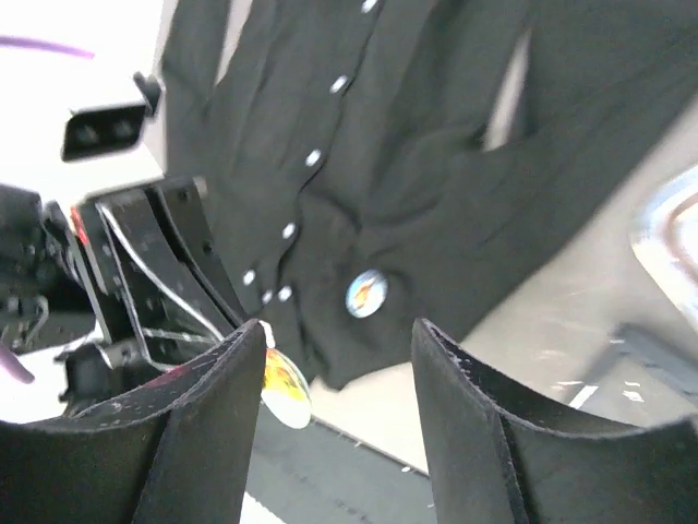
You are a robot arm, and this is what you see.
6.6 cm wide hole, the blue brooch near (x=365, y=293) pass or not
yes
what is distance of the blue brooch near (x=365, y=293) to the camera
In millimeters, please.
399 mm
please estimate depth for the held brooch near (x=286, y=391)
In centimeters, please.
20.6 cm
